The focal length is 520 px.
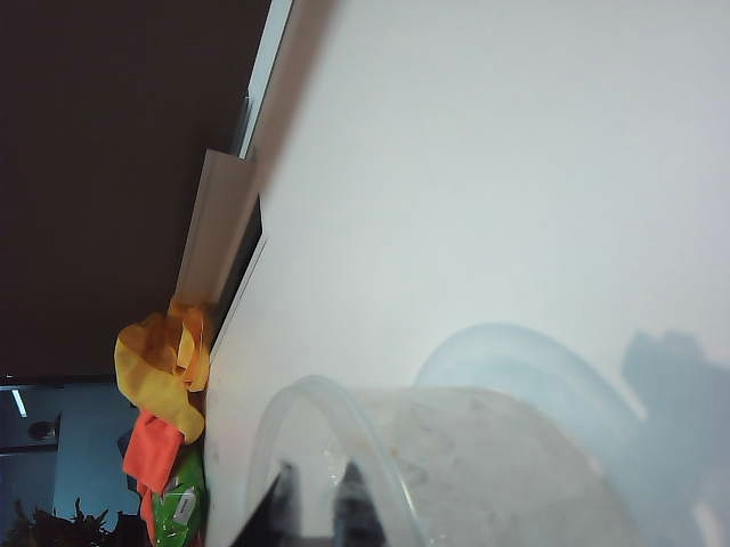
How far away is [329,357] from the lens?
352mm

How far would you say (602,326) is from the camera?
6.01 inches

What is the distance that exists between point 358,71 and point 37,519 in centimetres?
92.8

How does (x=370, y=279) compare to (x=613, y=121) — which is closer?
(x=613, y=121)

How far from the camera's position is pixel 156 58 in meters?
0.483

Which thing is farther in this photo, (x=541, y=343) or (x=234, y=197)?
(x=234, y=197)

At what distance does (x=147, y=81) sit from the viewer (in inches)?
19.76

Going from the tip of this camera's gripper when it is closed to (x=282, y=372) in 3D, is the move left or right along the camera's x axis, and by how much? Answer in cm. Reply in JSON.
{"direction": "left", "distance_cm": 6.8}

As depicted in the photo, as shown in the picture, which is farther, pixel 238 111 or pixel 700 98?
pixel 238 111

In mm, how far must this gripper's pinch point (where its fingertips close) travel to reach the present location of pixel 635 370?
94

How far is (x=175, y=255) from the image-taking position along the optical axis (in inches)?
30.24

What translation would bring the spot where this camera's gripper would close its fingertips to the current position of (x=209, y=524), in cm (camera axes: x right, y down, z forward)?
(-22.4, 32.6, 65.2)

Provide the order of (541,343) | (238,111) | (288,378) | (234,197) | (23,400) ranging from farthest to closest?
(23,400) > (234,197) > (238,111) > (288,378) > (541,343)

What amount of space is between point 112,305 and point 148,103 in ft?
1.484

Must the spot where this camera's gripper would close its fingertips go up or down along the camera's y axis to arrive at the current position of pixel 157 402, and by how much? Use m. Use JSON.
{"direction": "down", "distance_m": 0.162}

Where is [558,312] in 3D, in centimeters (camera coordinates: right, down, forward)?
(6.1, 1.3, 16.9)

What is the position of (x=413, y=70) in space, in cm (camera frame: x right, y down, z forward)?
(2.1, -10.3, 26.4)

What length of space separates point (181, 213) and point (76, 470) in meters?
2.622

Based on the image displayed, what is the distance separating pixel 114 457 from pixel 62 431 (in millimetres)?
338

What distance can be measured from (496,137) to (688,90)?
7.6 centimetres

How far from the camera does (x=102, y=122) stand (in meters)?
0.533

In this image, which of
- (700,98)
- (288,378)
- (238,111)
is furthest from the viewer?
(238,111)

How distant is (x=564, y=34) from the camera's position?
17.3cm

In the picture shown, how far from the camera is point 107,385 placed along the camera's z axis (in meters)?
2.923

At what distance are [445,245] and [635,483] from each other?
12.0 centimetres

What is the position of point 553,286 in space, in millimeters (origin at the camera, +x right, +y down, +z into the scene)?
(60, 5, 171)

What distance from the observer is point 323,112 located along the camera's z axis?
38.6 cm
